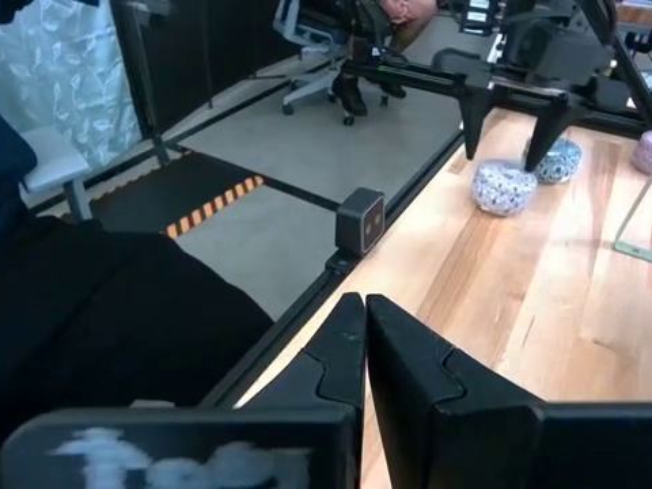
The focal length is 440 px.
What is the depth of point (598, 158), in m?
0.573
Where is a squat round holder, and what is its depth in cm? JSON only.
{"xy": [503, 184], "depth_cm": 44.7}
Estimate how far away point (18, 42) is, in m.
1.536
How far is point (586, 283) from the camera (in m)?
0.392
